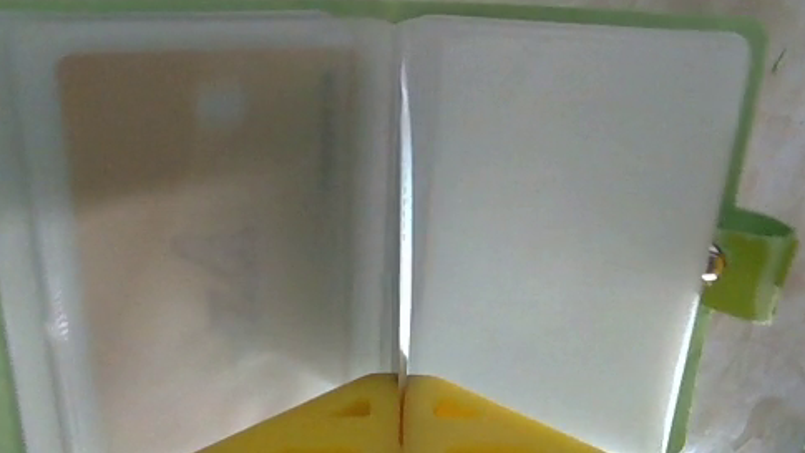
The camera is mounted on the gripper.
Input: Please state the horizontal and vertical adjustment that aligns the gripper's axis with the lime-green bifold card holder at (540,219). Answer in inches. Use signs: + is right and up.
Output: 1.2, 0.1
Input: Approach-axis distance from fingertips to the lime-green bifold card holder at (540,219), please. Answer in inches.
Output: 2.0
